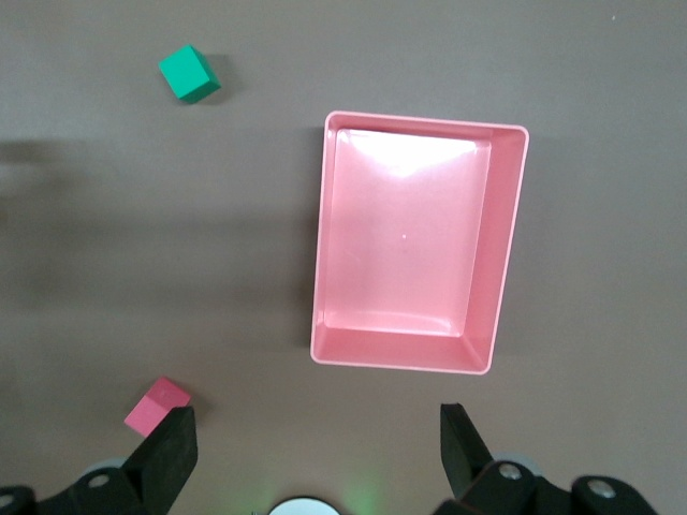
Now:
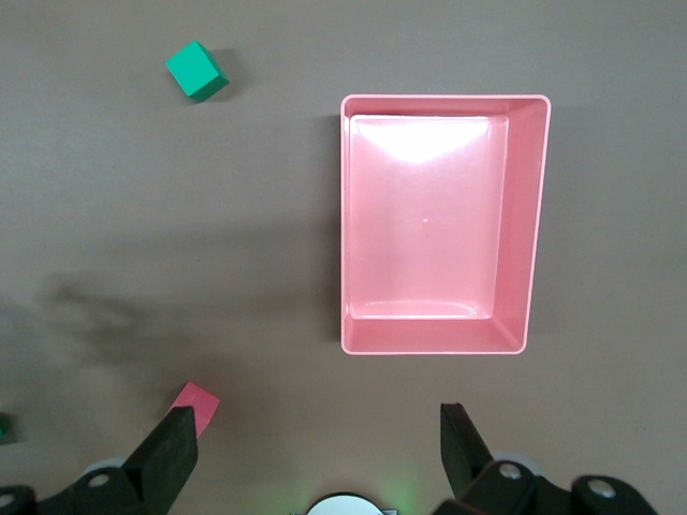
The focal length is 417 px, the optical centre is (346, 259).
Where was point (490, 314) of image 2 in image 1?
[460, 333]
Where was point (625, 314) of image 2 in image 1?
[591, 342]
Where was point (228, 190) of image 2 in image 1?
[212, 192]
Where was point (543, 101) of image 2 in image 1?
[522, 132]
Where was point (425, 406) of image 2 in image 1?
[391, 417]
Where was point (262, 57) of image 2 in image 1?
[255, 65]
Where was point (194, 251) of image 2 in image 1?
[175, 249]
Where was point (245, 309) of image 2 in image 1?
[221, 309]
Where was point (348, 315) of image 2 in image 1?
[320, 324]
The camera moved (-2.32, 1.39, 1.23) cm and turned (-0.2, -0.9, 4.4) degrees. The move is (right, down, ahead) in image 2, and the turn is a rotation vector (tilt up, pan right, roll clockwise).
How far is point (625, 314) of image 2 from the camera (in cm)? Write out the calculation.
Same point in image 1: (591, 342)
Lens distortion: small
Corrected for the turn = (591, 342) rotated by (0.2, 0.9, -4.4) degrees = (605, 322)
Parallax in x = 605 − 625 = -20 px
Pixels from centre = 605 − 346 = 259 px
Depth = (focal length × move right − pixels from centre × move ahead) ÷ parallax = (417 × (-2.32) − 259 × 1.23) ÷ (-20) = (-967.44 − 318.57) ÷ (-20) = -1286.01 ÷ (-20) = 64.3 cm
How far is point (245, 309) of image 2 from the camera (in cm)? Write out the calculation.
Same point in image 1: (221, 309)
Lens distortion: small
Corrected for the turn = (221, 309) rotated by (0.2, 0.9, -4.4) degrees = (232, 316)
Parallax in x = 232 − 245 = -13 px
Pixels from centre = 232 − 346 = -114 px
Depth = (focal length × move right − pixels from centre × move ahead) ÷ parallax = (417 × (-2.32) − (-114) × 1.23) ÷ (-13) = (-967.44 − (-140.22)) ÷ (-13) = -827.22 ÷ (-13) = 63.6 cm
